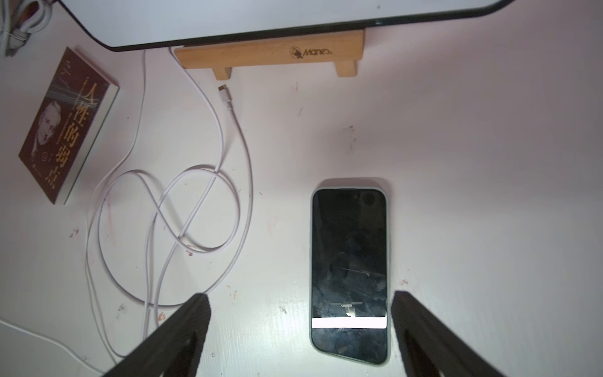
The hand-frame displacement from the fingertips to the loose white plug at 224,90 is 4 inches left, 3 inches up and 9 inches forward.
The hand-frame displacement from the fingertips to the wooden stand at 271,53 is 1 inch left, 4 inches up and 6 inches forward.
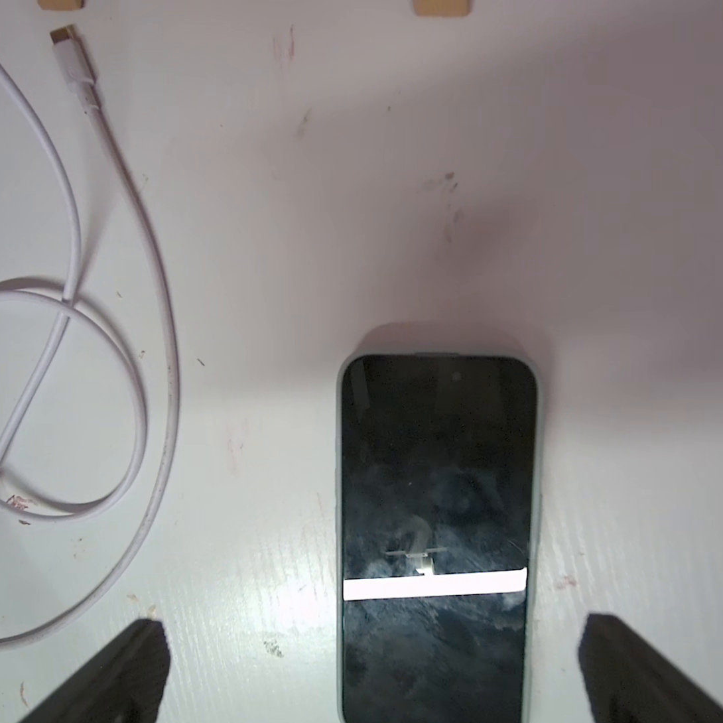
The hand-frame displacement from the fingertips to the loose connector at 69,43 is 5 inches left, 5 inches up and 6 inches forward.
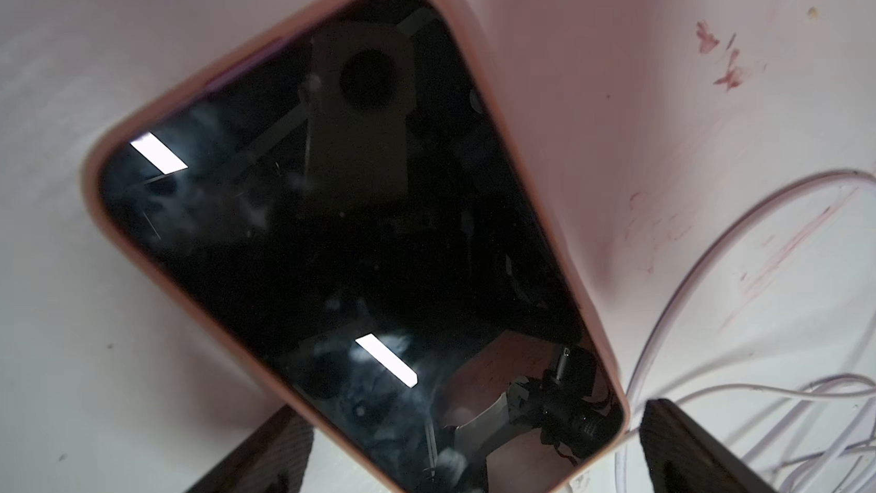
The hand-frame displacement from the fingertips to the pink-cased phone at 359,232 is 1 inch left, 2 inches up and 0 inches forward.
